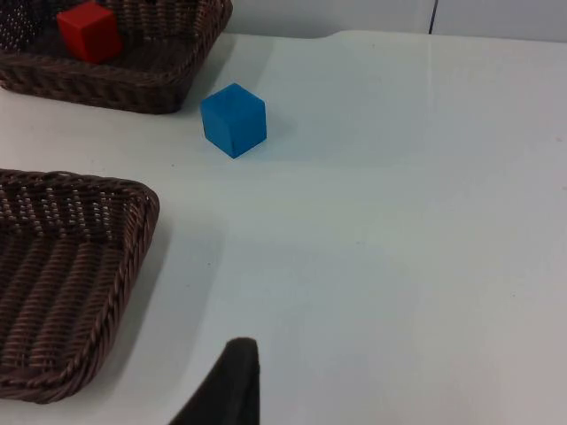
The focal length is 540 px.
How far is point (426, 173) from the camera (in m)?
0.553
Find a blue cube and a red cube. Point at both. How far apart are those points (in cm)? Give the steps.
Blue cube: pixel (233, 112), depth: about 54.5 cm
Red cube: pixel (87, 27), depth: about 61.9 cm
Offset across the image: about 20.6 cm
Depth offset = 61.9 - 54.5 = 7.4 cm
Total distance = sqrt(offset across the image^2 + depth offset^2) = sqrt(20.6^2 + 7.4^2) = 21.9 cm
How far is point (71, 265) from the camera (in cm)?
47.1
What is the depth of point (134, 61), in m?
0.666
